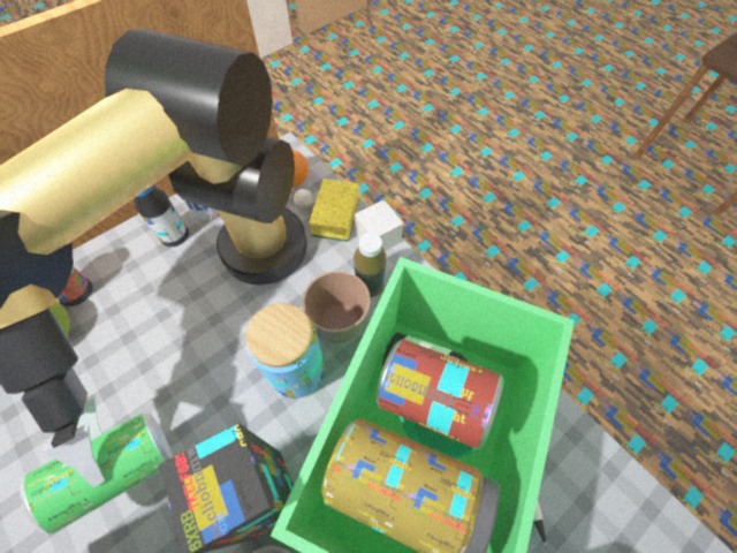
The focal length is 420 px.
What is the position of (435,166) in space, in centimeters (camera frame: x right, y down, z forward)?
(28.8, -47.0, 178.8)

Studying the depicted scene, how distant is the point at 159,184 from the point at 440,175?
1.211m

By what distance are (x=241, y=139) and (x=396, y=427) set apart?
398 millimetres

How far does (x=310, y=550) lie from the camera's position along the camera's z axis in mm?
347

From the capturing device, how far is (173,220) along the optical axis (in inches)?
25.69

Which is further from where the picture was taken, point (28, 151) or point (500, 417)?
point (500, 417)

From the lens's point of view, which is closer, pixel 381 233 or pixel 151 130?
pixel 151 130

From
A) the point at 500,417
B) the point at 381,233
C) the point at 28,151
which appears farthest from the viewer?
the point at 381,233

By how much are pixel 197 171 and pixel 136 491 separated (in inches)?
15.71

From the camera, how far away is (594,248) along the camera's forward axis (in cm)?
158.9

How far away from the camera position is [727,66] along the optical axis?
1396mm

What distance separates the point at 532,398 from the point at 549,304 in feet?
3.641

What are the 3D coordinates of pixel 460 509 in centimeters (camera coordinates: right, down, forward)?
(7.5, 19.1, 34.4)

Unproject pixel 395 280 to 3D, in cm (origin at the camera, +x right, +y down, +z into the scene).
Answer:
(3.0, 0.5, 47.1)

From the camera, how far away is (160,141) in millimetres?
387

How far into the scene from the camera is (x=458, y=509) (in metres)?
0.344

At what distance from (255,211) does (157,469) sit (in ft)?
0.993

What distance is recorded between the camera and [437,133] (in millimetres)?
1886

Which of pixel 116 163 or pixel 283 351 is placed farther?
pixel 283 351

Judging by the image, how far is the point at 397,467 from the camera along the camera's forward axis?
14.38 inches

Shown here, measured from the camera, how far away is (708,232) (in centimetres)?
162.8

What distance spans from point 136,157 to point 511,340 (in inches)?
17.99

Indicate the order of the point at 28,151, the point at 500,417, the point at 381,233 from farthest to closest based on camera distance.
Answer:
the point at 381,233, the point at 500,417, the point at 28,151
